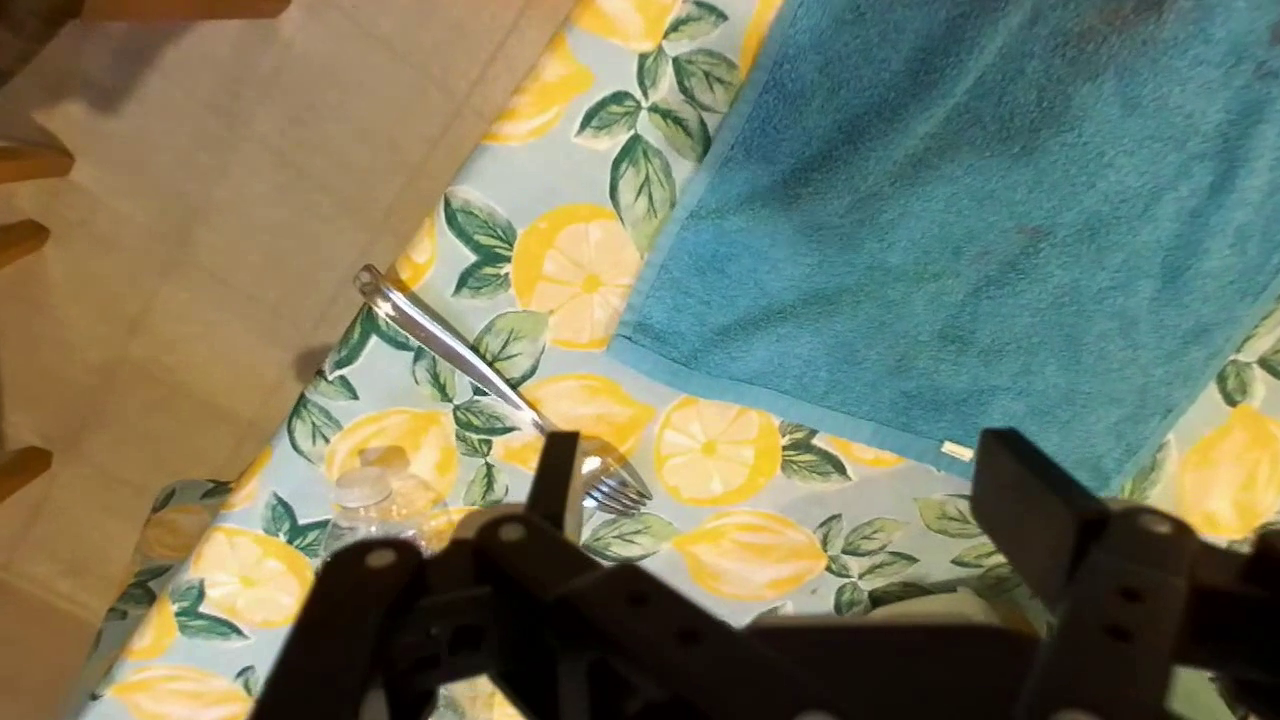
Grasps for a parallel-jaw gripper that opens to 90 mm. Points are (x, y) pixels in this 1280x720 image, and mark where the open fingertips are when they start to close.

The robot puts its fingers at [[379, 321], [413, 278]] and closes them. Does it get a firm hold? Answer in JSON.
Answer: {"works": true}

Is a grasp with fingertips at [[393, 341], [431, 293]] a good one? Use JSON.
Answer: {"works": true}

